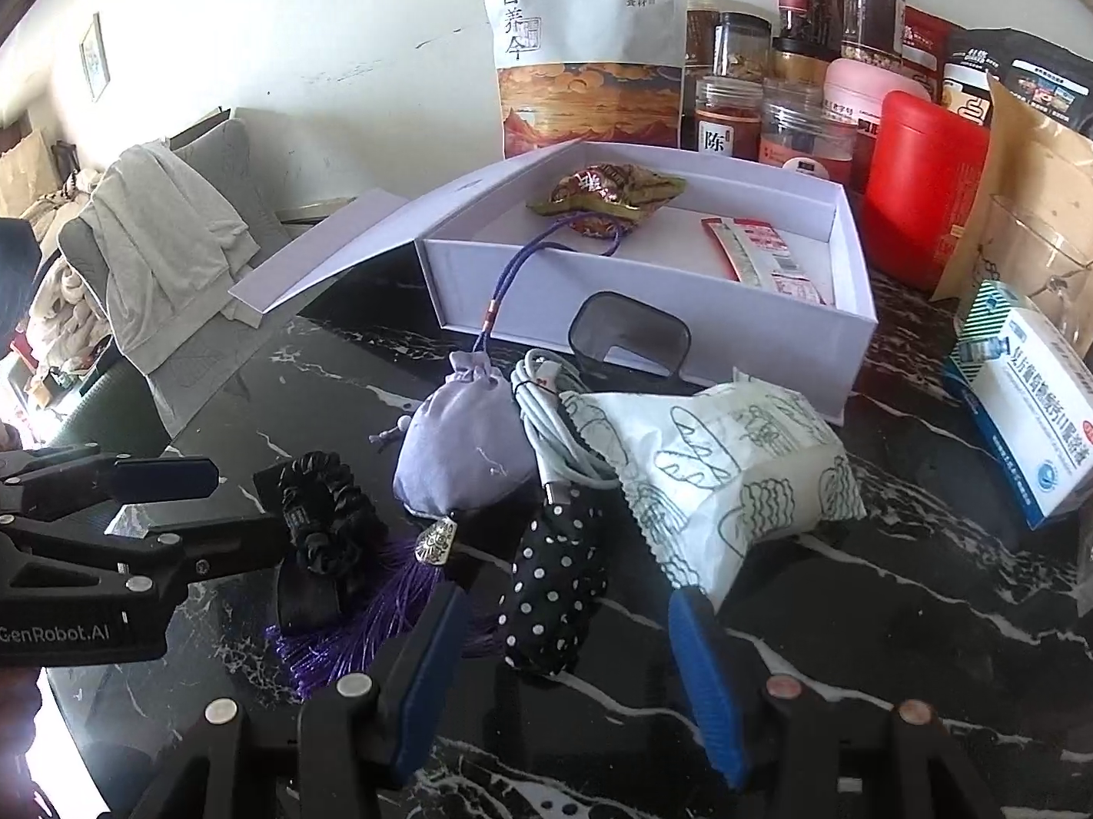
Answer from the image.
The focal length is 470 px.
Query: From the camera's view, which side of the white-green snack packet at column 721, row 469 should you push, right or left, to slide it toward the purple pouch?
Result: right
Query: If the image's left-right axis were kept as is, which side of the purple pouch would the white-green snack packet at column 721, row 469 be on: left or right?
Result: right
